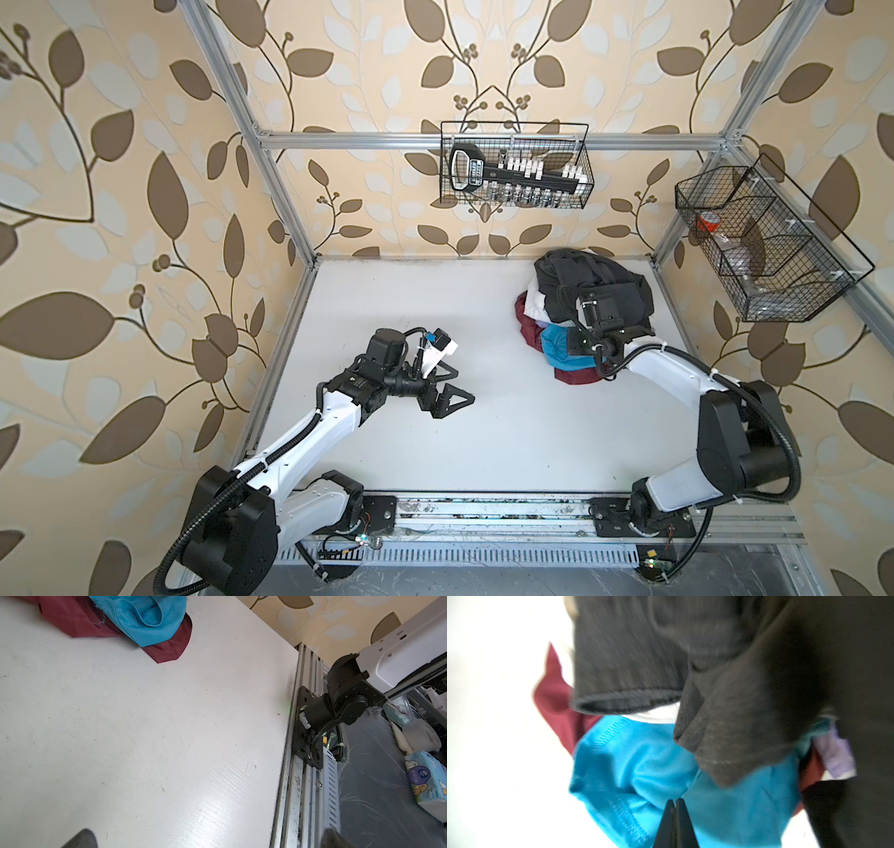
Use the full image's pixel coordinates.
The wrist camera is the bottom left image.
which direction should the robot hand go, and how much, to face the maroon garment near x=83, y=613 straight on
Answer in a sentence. To aim the arm at the maroon garment near x=83, y=613, jog it 16 centimetres to the left and 6 centimetres up.
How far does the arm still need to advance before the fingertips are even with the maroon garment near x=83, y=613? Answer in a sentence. Counting only the direction the gripper points, the maroon garment near x=83, y=613 is ahead of the jaw tips by 26 centimetres.
